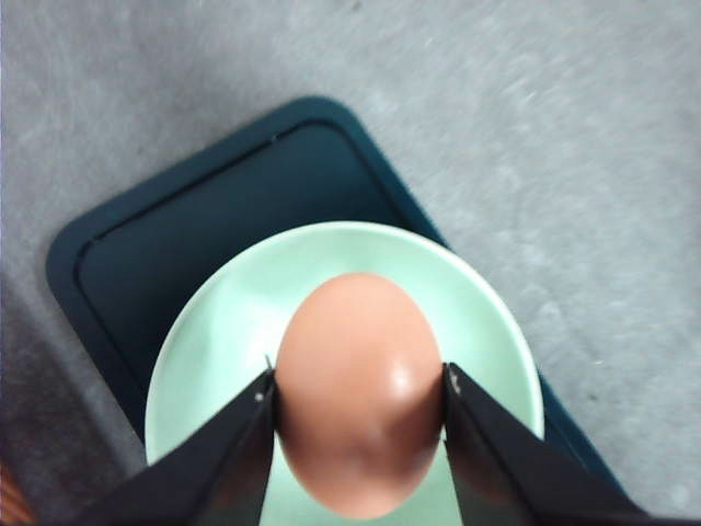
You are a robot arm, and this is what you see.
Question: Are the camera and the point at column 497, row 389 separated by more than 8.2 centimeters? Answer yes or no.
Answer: Yes

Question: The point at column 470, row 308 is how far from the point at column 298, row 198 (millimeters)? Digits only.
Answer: 102

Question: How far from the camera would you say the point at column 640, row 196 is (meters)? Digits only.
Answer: 0.270

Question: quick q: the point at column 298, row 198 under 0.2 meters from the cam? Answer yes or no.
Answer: No

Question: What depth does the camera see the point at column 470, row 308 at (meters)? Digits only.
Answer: 0.195

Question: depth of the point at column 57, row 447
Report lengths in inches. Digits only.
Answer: 8.4

